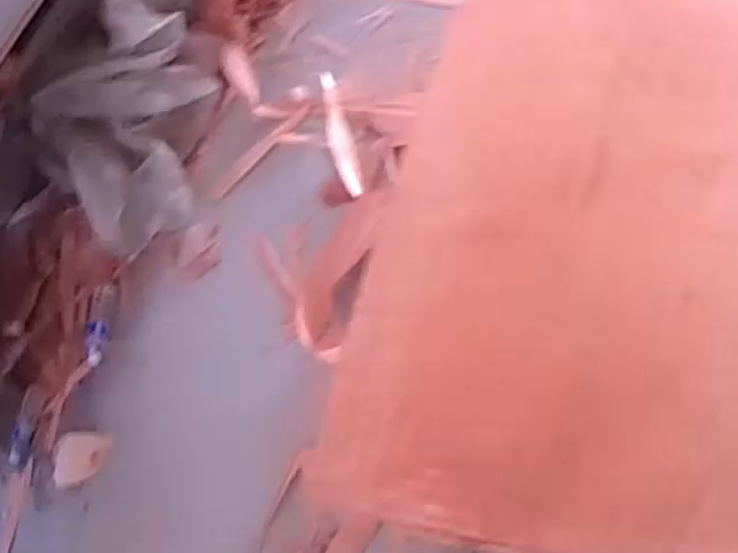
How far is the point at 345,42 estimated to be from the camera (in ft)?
6.97

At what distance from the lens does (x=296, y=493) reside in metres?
1.48

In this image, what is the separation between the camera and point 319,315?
168.0 centimetres

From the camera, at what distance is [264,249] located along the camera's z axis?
1916mm

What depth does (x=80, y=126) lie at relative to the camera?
2048 millimetres

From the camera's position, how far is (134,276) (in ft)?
6.73

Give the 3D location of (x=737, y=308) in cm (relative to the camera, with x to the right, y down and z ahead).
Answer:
(43.3, 4.4, 76.0)

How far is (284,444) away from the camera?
153.3cm

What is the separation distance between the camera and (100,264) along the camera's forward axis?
2085 millimetres

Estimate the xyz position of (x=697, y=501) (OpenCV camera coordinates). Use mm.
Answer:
(344, 258, 696)

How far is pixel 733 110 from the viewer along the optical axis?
85.9 centimetres
